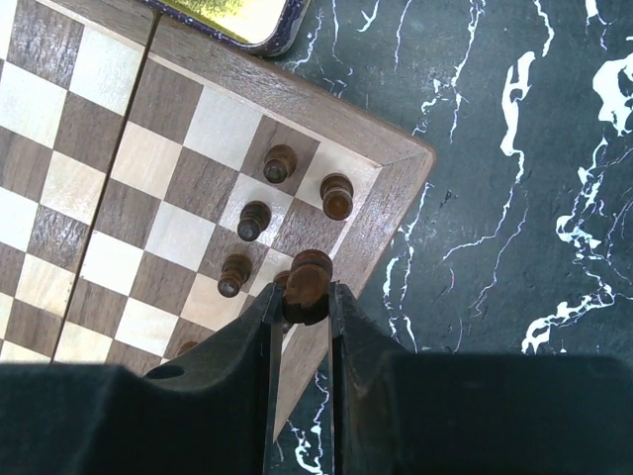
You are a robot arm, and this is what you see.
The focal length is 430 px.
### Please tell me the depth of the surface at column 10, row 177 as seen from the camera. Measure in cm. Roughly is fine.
22 cm

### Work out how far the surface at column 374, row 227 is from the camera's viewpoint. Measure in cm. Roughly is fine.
22 cm

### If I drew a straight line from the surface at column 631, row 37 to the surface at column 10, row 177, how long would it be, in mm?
320 mm

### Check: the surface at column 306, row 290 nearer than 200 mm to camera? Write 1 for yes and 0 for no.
1

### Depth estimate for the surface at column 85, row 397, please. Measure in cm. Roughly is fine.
3 cm

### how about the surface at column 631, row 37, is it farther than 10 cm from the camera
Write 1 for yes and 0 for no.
1

